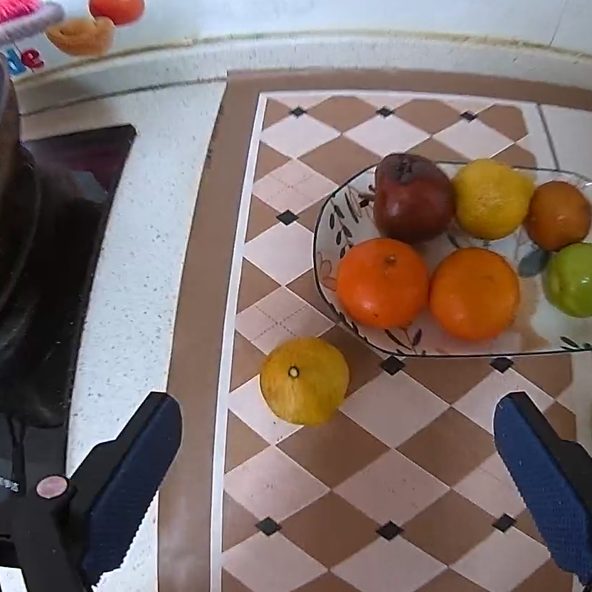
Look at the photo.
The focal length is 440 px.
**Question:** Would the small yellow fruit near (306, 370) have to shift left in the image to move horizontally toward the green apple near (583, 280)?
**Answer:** No

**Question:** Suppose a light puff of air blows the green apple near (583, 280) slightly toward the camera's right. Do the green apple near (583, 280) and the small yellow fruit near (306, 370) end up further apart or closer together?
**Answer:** Further apart

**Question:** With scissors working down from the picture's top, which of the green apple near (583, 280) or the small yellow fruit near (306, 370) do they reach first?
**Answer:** The green apple

